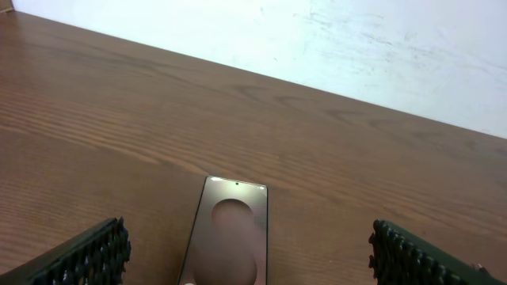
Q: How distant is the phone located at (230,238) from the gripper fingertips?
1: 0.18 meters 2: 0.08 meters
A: 1
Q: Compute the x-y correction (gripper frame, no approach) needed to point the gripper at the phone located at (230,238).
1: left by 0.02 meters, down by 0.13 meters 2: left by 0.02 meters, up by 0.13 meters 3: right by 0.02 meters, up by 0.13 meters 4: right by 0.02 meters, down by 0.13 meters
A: 1
